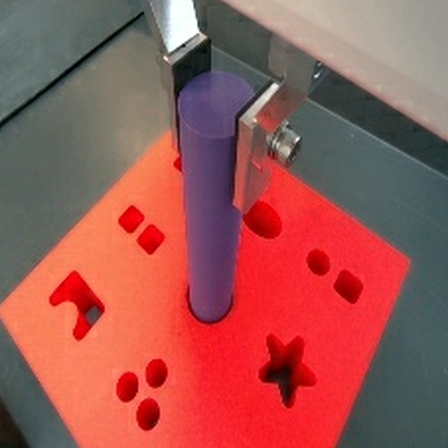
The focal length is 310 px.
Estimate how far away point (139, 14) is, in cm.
51.6
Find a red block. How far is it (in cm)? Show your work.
Pixel: (105, 322)
Opposite edges: (42, 262), (355, 393)
Apparent span = sqrt((355 - 42)^2 + (393 - 262)^2) = 339 px
Actual span: about 24.6 cm
Distance from the camera = focal length * actual span / apparent span = 310 * 24.6 / 339 = 22.5 cm
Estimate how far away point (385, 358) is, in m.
0.258
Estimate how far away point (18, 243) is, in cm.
32.2
